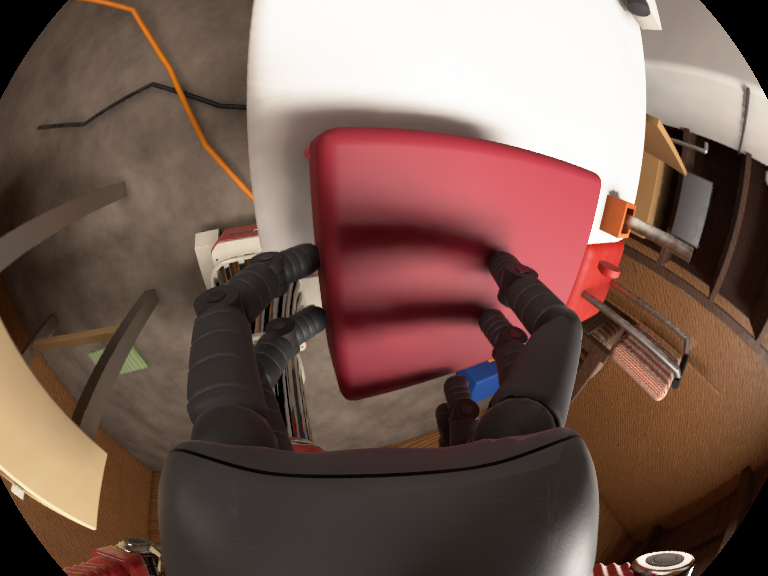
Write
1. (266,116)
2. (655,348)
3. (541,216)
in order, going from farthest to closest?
1. (655,348)
2. (266,116)
3. (541,216)

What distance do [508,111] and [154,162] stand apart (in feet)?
3.843

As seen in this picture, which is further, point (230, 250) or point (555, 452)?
point (230, 250)

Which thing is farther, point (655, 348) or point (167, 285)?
point (167, 285)

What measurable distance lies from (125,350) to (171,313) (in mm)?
402

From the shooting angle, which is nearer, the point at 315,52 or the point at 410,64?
the point at 315,52

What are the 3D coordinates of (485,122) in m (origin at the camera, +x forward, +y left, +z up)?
(0.203, -0.100, 0.162)

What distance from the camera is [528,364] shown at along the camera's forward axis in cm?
5.5

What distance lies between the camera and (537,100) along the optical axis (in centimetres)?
20.2

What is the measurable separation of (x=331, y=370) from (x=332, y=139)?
1542 mm

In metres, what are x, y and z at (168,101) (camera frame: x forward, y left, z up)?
(0.547, 0.824, 0.714)

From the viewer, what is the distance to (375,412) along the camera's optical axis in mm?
1882

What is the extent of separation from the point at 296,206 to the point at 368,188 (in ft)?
0.414

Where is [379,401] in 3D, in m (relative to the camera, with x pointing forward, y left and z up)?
(1.816, 0.034, -0.856)

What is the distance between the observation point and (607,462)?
1432 mm

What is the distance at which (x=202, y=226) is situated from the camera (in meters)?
0.857

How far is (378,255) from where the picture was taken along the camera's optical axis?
104 millimetres

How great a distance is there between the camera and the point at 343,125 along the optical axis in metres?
0.172

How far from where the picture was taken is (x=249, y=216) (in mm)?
918

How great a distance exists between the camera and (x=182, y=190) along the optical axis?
754 mm

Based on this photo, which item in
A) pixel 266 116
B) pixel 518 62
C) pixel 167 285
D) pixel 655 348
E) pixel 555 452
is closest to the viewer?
pixel 555 452

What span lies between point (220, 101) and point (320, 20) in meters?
0.913

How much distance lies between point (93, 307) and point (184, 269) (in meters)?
0.725
